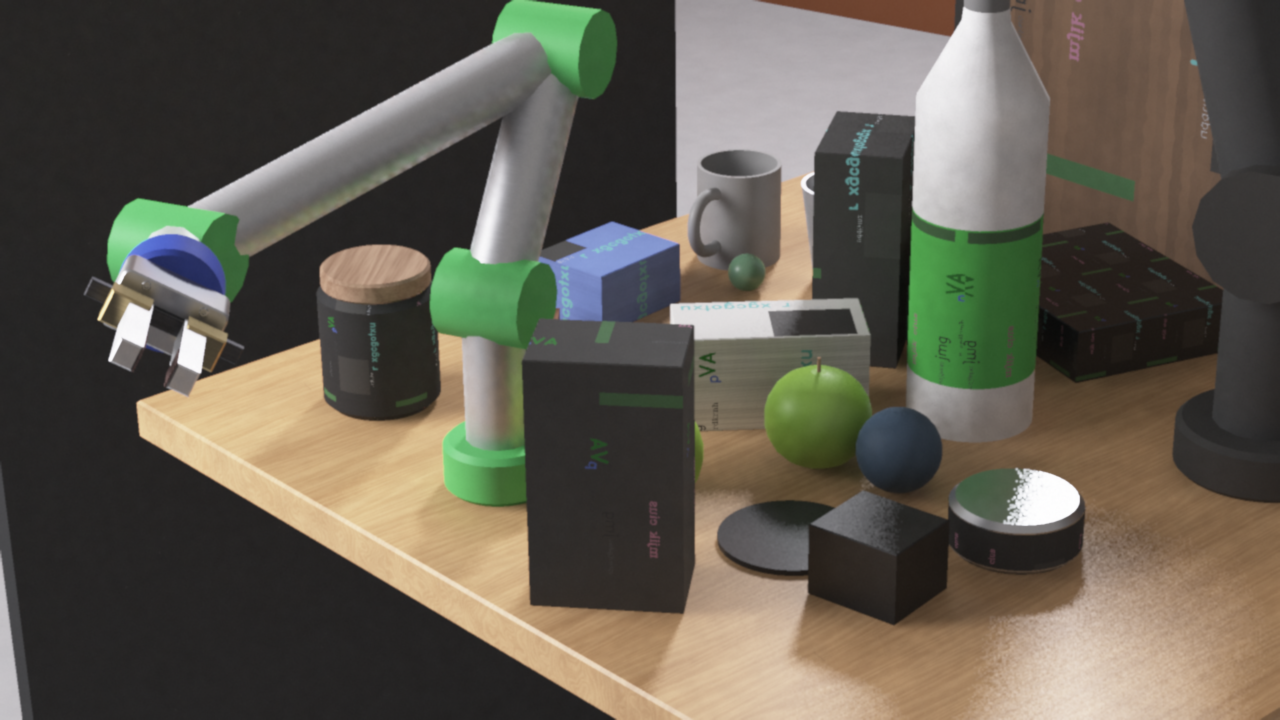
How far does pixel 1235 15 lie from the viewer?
1.58m

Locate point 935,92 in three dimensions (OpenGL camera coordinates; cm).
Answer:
(19.3, 17.5, -168.7)

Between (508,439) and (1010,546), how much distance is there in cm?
33.4

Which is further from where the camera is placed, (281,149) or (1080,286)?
(281,149)

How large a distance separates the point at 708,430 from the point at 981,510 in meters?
0.25

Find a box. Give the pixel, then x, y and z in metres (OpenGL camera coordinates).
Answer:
[878,557], at (0.141, -0.117, -1.528)

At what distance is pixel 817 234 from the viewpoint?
184.6 cm

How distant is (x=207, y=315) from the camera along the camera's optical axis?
140.9 centimetres

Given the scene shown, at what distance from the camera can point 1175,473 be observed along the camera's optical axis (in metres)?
1.72

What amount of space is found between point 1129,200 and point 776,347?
1.987 feet

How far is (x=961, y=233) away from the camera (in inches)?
67.05

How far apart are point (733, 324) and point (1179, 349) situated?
34.3 cm

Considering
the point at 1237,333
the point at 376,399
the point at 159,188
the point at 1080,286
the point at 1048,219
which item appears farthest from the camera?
the point at 1048,219

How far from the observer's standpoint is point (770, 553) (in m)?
1.61

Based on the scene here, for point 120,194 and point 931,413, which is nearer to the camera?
point 931,413

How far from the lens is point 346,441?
177.6 centimetres

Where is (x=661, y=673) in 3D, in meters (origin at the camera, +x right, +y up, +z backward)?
(0.012, -0.182, -1.493)

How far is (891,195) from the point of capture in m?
1.82
